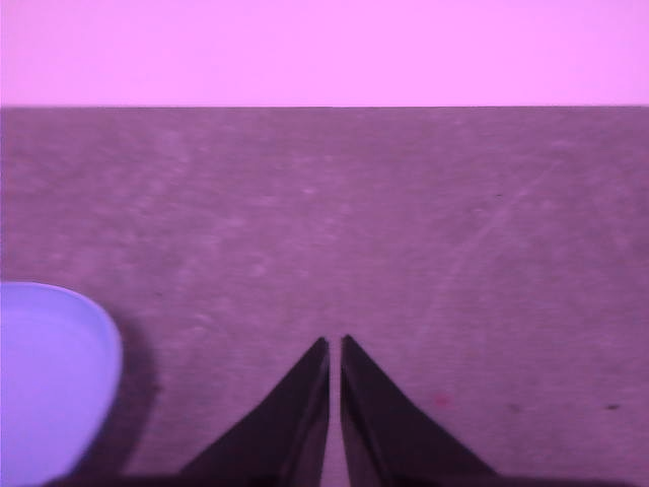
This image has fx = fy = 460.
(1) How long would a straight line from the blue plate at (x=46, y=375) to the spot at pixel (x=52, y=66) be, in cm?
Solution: 57.8
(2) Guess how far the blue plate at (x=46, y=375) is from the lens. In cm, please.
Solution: 26.3
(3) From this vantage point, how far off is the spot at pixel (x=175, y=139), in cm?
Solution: 58.5
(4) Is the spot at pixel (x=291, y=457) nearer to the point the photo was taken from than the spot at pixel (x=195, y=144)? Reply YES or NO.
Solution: YES.
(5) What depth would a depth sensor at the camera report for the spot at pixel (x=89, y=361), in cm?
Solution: 26.4
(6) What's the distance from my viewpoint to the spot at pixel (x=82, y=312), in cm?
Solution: 28.3
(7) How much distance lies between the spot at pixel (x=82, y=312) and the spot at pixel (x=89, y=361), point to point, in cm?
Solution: 3.5
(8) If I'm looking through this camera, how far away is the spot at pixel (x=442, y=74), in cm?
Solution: 65.2
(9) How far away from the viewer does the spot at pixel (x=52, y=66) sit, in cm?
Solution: 66.8
